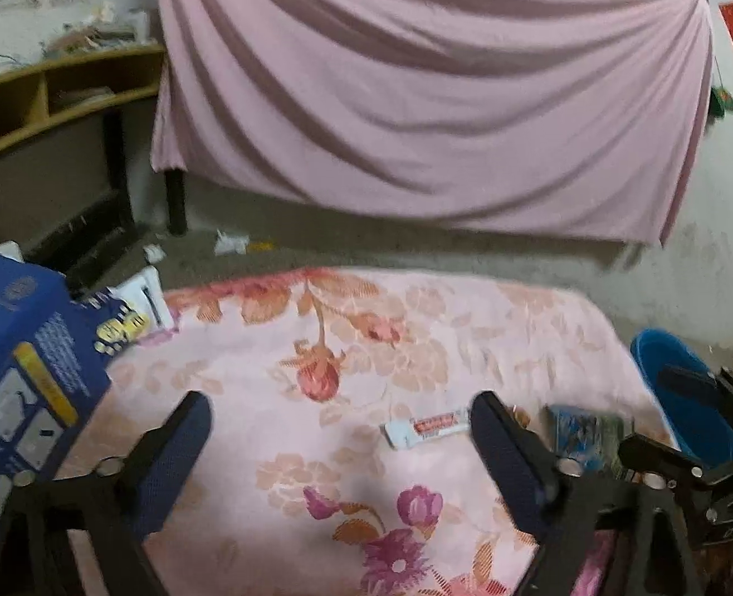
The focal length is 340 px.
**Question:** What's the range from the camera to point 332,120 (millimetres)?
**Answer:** 838 millimetres.

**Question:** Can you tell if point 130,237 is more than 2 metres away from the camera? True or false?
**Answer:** False.

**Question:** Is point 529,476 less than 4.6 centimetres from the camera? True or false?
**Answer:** False.

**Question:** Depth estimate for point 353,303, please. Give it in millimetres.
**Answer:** 246 millimetres.

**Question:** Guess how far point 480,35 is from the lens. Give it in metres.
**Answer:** 0.694 metres.

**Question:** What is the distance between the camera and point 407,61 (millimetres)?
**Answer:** 768 millimetres.

